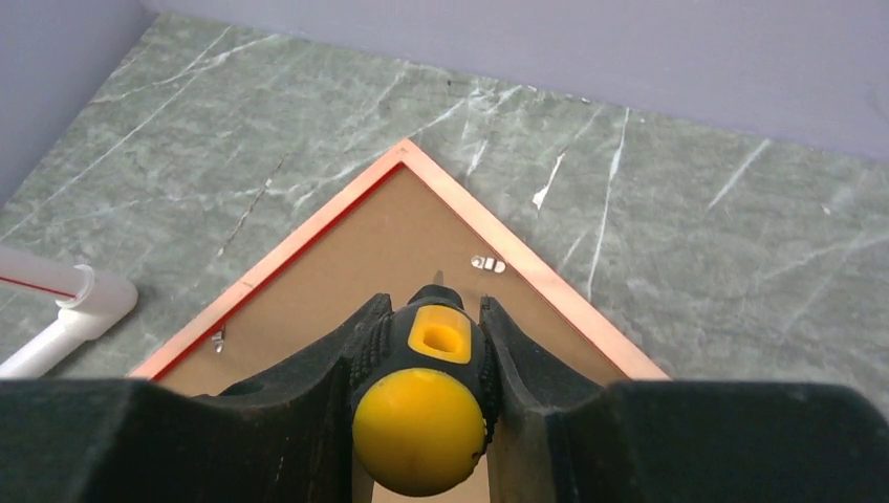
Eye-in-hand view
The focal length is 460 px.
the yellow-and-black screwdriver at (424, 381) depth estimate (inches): 3.5
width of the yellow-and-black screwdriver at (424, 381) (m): 0.038
